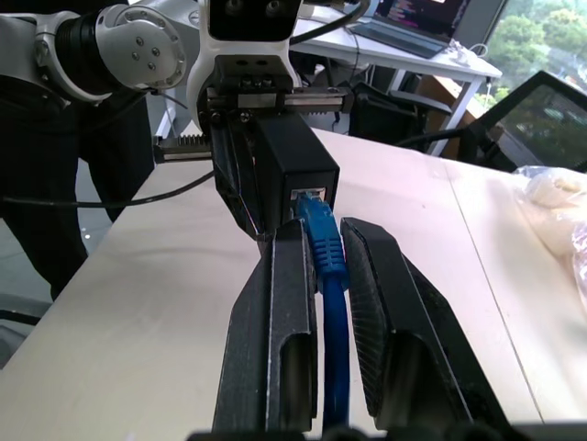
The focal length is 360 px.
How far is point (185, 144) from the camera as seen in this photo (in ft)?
0.592

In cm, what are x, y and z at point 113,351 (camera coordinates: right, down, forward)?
(-12.7, 9.4, 26.1)

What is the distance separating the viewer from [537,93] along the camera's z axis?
100.6cm

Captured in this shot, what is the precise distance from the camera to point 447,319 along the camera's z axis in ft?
0.219

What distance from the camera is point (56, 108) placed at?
264 mm

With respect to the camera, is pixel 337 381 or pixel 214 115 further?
pixel 214 115

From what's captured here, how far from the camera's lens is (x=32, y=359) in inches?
9.82

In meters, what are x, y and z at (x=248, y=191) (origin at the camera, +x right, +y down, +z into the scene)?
(-0.016, -0.012, 0.147)

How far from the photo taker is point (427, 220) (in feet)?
1.566

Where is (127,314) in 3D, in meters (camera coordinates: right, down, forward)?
(-0.128, 0.074, 0.287)

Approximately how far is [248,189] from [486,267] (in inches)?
14.75

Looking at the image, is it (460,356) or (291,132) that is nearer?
(460,356)

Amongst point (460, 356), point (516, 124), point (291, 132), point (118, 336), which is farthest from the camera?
point (516, 124)

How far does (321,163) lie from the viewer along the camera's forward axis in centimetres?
13.2

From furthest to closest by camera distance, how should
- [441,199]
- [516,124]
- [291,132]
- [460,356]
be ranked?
1. [516,124]
2. [441,199]
3. [291,132]
4. [460,356]

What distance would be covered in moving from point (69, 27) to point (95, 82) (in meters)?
0.036

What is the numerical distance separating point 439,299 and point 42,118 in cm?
30.2

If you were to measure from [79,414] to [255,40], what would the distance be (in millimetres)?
245

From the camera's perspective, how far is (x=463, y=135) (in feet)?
3.704

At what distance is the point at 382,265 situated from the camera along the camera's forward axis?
0.244ft

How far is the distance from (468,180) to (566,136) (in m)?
0.523

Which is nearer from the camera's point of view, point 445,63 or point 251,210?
point 251,210

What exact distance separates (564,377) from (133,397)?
1.164ft
